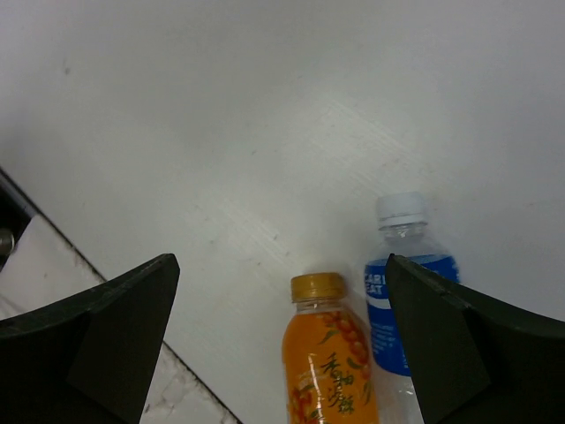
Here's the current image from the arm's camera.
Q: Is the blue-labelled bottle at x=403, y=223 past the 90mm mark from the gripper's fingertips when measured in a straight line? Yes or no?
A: yes
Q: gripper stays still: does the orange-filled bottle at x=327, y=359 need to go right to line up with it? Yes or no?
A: no
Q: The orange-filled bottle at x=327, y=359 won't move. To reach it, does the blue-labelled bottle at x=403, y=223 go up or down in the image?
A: down
